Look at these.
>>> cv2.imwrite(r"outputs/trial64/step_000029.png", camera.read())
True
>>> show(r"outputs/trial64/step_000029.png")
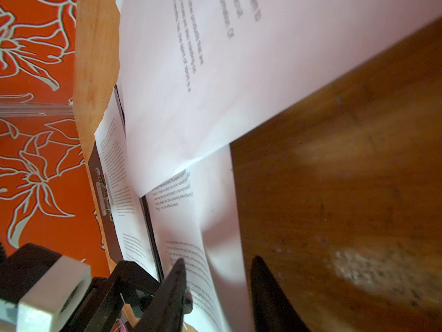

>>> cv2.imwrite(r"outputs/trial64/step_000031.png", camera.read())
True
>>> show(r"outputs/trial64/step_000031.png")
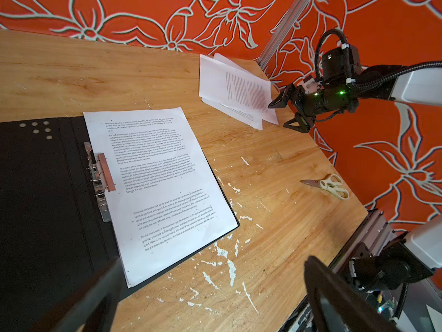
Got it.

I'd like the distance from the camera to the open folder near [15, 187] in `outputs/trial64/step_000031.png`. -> 25.2 centimetres
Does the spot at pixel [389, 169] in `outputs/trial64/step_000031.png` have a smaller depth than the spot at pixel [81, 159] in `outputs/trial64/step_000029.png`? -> yep
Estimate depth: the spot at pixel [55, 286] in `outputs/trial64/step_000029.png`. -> 11.3 centimetres
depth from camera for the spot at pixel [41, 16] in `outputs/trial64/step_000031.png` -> 38.5 centimetres
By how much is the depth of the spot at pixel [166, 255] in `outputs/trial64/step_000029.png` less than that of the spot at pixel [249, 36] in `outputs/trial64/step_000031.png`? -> 50.9 centimetres
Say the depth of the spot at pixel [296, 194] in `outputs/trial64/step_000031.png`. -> 52.3 centimetres
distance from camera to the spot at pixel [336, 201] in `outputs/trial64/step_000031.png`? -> 58.9 centimetres
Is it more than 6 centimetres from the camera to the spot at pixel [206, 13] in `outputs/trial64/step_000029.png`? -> yep
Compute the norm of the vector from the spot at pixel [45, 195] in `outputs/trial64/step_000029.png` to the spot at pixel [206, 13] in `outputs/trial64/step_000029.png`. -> 88.8 centimetres
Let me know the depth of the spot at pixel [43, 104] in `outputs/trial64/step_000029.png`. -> 70.1 centimetres
